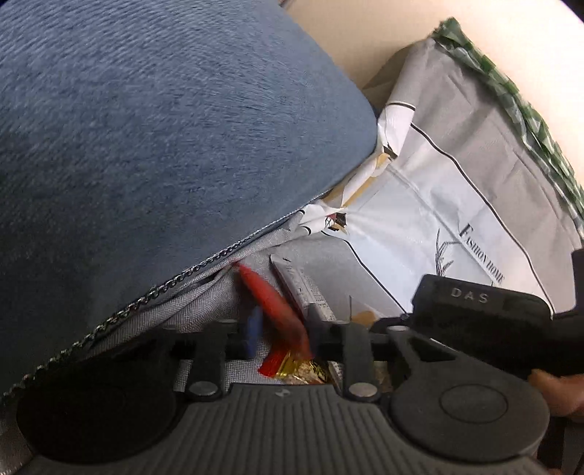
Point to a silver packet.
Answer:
(303,292)

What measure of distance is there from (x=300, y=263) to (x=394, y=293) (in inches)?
6.39

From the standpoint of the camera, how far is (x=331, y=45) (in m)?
0.58

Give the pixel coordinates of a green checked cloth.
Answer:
[511, 91]

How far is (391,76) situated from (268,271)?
0.45 metres

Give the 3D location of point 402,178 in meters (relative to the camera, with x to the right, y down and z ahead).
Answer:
(0.197, -0.110, 0.415)

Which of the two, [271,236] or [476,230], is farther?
[476,230]

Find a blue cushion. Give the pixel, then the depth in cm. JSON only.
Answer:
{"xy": [146, 146], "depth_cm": 4.7}

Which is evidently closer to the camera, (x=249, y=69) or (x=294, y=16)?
(x=249, y=69)

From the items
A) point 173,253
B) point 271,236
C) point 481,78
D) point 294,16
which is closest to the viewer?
point 173,253

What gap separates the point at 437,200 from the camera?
1.335ft

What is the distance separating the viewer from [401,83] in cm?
33.8

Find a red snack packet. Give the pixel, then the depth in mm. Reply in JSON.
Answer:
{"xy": [272, 303], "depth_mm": 155}

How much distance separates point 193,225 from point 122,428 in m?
0.07

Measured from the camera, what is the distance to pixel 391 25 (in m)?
0.49

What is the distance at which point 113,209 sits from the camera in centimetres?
4.9

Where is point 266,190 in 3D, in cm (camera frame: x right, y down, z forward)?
(-0.9, -2.5, 12.6)

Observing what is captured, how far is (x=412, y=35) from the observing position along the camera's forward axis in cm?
48.0

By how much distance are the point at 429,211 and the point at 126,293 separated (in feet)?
1.49

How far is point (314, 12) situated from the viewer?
55.7 cm

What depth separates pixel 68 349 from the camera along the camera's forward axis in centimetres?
6.8
